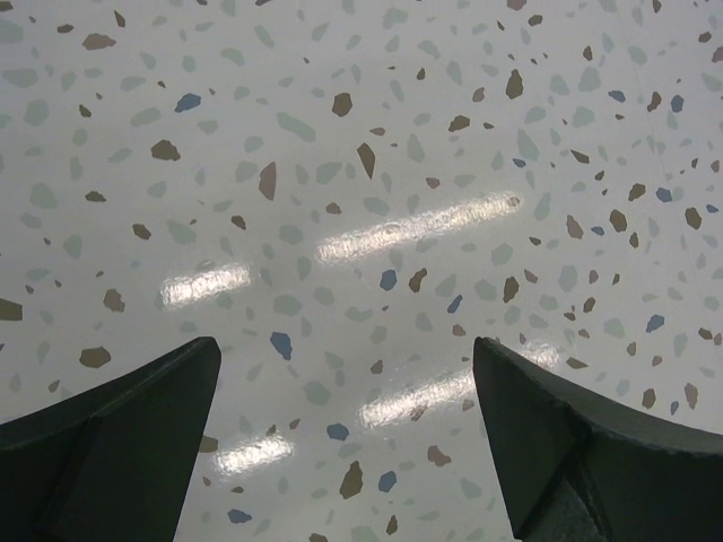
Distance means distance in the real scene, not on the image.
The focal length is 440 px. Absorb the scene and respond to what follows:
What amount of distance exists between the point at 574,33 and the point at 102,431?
42.4 cm

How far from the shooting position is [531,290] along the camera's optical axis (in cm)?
34.1

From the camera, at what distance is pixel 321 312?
31.6cm

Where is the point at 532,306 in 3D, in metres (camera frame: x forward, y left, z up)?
(0.341, -0.127, -0.025)

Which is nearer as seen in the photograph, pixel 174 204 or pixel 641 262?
pixel 174 204

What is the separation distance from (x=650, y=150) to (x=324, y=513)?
0.385 meters

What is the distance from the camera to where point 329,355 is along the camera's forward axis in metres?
0.315

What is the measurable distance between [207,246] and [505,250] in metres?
0.221

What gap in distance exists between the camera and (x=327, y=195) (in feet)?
1.055

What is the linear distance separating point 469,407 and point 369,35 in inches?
11.46

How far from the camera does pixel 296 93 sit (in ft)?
1.059

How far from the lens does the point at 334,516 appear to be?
30.8 cm

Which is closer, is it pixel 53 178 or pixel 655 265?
pixel 53 178

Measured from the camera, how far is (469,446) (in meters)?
0.326

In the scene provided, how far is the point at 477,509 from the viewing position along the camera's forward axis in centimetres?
32.4

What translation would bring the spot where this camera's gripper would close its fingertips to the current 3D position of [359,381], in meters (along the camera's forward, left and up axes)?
(0.169, -0.002, -0.052)

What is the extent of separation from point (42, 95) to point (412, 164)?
261 millimetres

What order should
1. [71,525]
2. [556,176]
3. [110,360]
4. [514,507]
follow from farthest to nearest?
[556,176]
[110,360]
[514,507]
[71,525]

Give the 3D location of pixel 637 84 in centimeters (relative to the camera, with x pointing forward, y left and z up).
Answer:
(36.7, -22.7, 16.1)

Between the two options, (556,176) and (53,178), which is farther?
(556,176)

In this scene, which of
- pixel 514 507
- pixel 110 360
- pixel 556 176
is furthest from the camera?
pixel 556 176

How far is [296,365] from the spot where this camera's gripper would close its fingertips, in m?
0.173

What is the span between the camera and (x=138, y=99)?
1.002ft

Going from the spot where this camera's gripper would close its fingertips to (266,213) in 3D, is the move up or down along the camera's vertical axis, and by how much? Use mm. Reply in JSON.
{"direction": "up", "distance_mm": 68}

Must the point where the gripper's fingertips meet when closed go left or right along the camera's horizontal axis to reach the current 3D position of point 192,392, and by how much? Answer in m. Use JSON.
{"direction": "left", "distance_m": 0.042}

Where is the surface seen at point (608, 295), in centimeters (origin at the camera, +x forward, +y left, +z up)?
(35.1, -19.2, -1.7)

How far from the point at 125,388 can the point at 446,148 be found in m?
0.293
